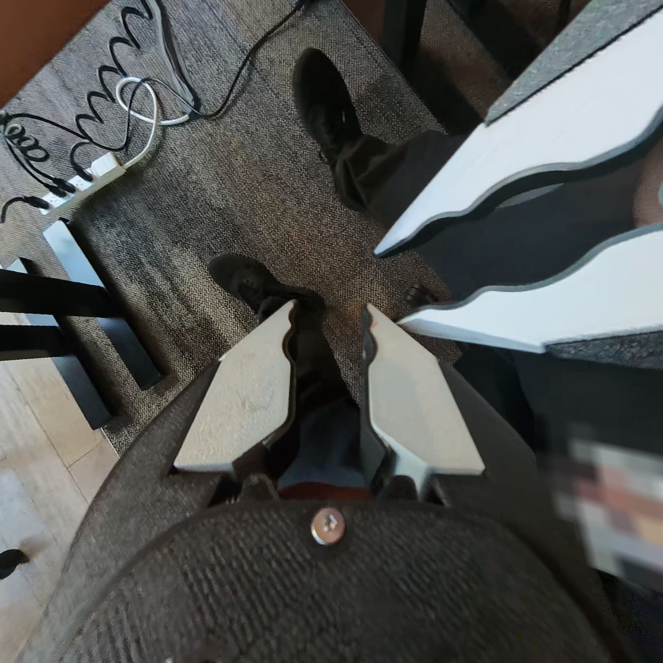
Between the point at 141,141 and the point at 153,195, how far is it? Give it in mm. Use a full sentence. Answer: The direct distance between the point at 153,195 and the point at 141,141 works out to 165 mm.
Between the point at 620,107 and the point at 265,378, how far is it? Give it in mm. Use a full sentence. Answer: The direct distance between the point at 265,378 and the point at 620,107 works out to 112 mm.
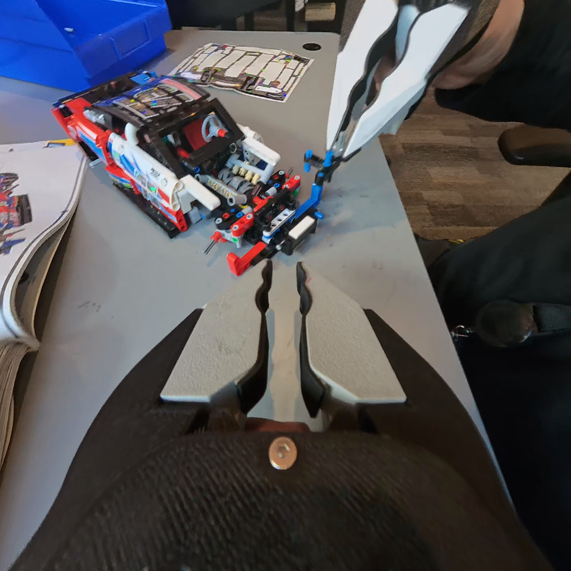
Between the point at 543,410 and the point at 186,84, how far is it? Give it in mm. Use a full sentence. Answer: The direct distance between the point at 186,84 and the point at 543,410 works out to 361 mm.
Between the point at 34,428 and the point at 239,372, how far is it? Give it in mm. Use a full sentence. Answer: The direct distance between the point at 239,372 and the point at 34,428 works out to 174 mm.
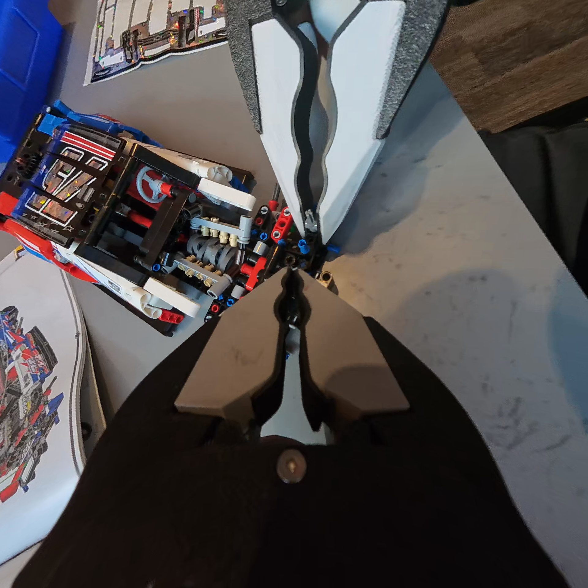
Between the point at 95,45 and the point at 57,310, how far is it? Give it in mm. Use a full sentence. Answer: The direct distance between the point at 57,310 and the point at 95,45 works out to 312 mm.
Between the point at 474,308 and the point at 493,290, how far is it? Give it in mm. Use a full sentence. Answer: The direct distance between the point at 493,290 and the point at 474,308 works out to 15 mm.
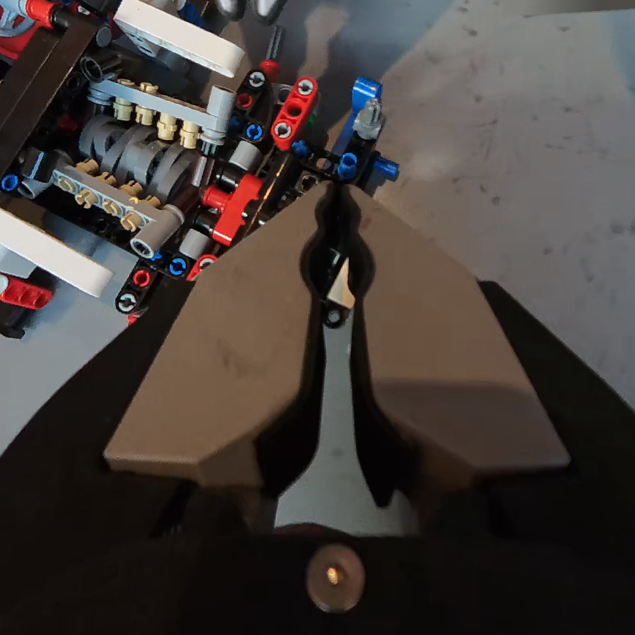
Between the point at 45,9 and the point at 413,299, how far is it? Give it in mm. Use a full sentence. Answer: The direct distance between the point at 413,299 and the point at 45,9 works out to 132 mm.
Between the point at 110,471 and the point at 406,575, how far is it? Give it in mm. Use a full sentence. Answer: The direct distance between the point at 406,575 and the point at 110,471 works out to 39 mm.
